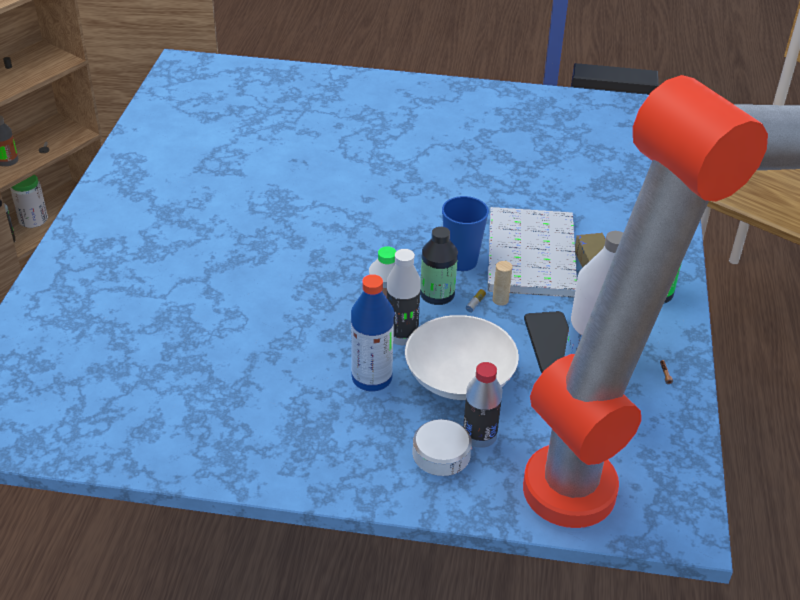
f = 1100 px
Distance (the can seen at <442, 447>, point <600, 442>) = 0.26 meters.
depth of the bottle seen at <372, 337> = 1.64 meters.
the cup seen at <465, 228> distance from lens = 1.86 meters.
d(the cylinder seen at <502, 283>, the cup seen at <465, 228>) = 0.11 meters.
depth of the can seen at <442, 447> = 1.59 meters.
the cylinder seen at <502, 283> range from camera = 1.84 meters.
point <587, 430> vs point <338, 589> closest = Point <587, 430>.
